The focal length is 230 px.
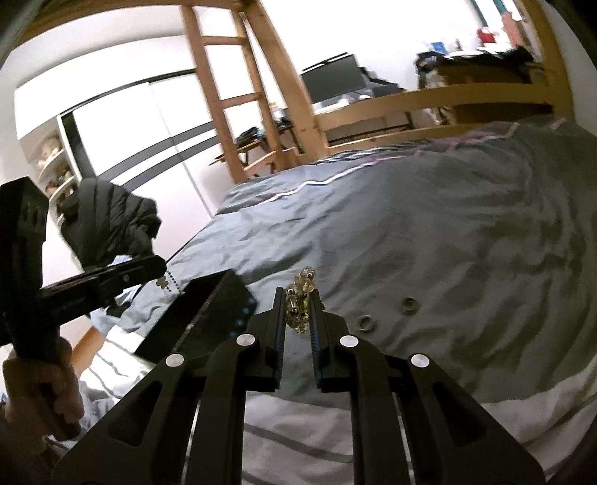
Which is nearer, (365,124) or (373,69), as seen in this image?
(373,69)

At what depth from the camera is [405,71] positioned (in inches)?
52.22

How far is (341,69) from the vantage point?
1.47 meters

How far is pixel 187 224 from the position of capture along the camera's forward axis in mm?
2178

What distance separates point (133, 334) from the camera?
38.0 cm

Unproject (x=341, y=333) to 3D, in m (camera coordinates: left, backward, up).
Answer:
(-0.017, -0.084, -0.036)

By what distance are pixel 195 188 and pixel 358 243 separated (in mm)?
2330

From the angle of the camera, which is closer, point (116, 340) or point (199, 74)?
point (116, 340)

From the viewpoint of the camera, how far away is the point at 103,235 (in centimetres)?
102.8

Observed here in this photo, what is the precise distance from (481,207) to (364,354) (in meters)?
0.35

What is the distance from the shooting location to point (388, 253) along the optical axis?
1.008 ft

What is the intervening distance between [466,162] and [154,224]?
5.107 feet

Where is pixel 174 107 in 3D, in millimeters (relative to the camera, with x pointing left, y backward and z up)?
(1366, -1952, 1482)

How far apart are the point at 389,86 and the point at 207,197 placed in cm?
208.6

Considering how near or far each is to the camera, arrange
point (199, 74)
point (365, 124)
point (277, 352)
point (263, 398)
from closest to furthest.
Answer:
1. point (277, 352)
2. point (263, 398)
3. point (199, 74)
4. point (365, 124)

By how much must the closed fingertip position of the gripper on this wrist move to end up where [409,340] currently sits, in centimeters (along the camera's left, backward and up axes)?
(-11.2, -7.3, -6.4)

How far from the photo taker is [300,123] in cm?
84.8

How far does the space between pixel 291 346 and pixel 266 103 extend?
2.986 feet

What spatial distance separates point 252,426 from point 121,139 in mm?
2359

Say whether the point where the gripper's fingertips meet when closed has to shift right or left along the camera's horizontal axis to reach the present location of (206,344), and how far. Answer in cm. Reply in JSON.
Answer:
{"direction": "left", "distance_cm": 10.7}

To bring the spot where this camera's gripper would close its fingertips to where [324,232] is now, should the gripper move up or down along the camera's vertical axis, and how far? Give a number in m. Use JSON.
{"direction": "up", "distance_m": 0.051}

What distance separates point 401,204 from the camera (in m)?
0.37

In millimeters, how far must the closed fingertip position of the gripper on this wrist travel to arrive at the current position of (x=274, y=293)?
212

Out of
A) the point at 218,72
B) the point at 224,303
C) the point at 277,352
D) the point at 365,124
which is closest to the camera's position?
the point at 277,352

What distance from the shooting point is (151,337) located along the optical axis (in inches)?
10.63

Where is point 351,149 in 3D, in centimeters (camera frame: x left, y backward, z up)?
(-20.6, -83.5, 36.0)

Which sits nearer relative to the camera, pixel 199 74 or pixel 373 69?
pixel 199 74
